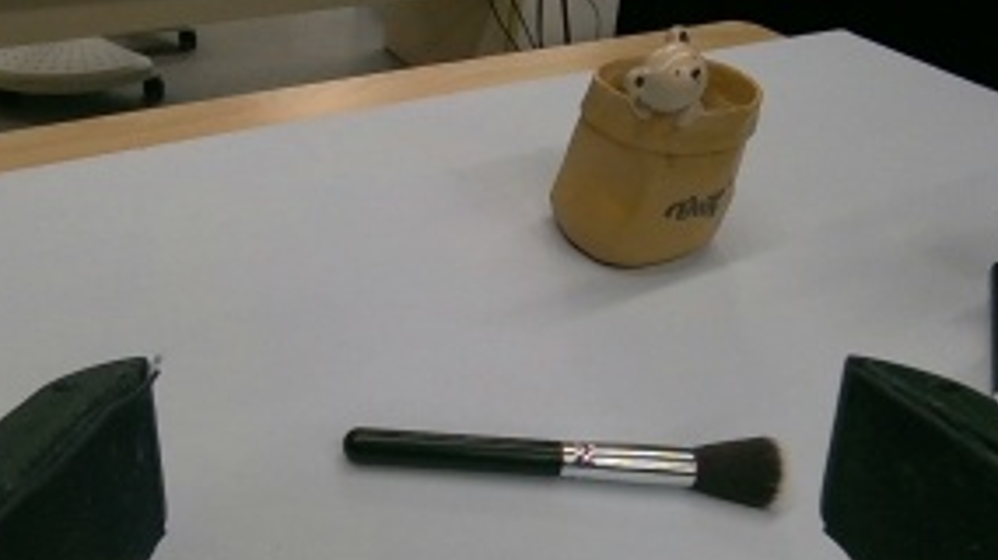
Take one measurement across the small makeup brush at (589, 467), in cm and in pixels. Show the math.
True size ≈ 14.4 cm
Edge pixels: (351, 461), (781, 473)
Size in the image = √((781 - 351)² + (473 - 461)²) = 430 px
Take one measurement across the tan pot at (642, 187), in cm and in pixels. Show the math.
True size ≈ 7.7 cm
Edge pixels: (575, 133), (734, 187)
Size in the image = √((734 - 575)² + (187 - 133)²) = 168 px
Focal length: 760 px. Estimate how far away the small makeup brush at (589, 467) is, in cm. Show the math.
Distance from the camera = focal length × true size / size in the image = 760 × 14.4 / 430 = 25.5 cm
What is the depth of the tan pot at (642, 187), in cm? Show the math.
Distance from the camera = focal length × true size / size in the image = 760 × 7.7 / 168 = 34.8 cm
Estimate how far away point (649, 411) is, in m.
0.289
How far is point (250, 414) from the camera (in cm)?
27.7
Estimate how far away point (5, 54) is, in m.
1.765
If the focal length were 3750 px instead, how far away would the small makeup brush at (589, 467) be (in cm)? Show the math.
Distance from the camera = focal length × true size / size in the image = 3750 × 14.4 / 430 = 125.6 cm
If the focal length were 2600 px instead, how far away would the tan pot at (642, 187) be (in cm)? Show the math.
Distance from the camera = focal length × true size / size in the image = 2600 × 7.7 / 168 = 119.2 cm
